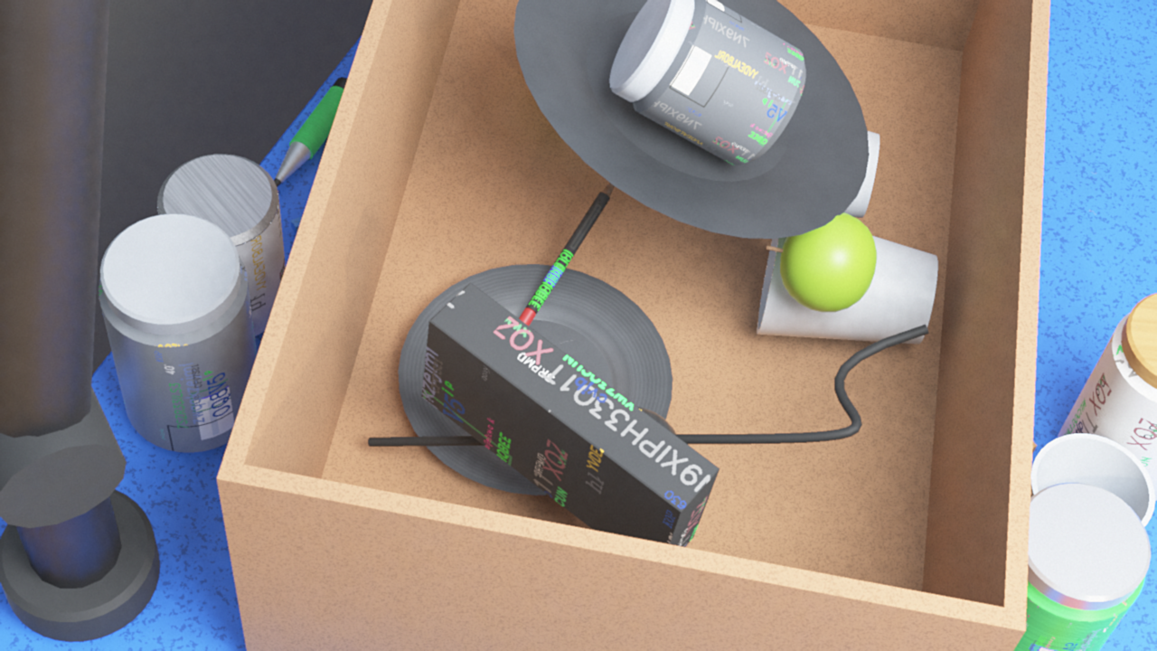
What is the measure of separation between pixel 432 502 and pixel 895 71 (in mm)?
634

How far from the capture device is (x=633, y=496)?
103.4 cm

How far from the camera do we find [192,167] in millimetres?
1170

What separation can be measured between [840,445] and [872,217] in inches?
7.55

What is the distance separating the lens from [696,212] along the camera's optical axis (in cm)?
110.5

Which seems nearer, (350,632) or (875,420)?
(350,632)

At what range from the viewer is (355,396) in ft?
3.97

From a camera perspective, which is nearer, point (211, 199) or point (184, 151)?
point (211, 199)

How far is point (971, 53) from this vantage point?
54.06 inches

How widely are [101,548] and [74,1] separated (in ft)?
1.40

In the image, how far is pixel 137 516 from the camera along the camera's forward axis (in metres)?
1.11

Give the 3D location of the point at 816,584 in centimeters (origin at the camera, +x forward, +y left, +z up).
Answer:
(91.4, -11.6, -12.6)

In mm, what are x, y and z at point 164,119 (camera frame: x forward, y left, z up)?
(1571, 346, 172)

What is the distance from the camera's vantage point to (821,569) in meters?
1.16

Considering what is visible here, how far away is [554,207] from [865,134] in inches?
8.97

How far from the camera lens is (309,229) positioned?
101.3 centimetres

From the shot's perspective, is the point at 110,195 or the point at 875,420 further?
the point at 110,195
